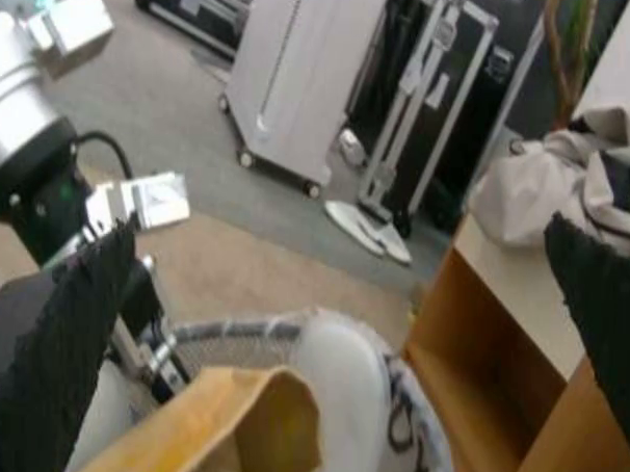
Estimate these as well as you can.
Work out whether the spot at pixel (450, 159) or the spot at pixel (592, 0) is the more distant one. The spot at pixel (450, 159).
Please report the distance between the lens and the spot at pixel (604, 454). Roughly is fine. Approx. 1.0 metres.
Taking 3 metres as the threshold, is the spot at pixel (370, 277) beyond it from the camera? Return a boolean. False
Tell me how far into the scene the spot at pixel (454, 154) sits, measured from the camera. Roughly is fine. Approx. 2.4 metres.
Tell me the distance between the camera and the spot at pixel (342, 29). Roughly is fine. Approx. 1.8 metres.
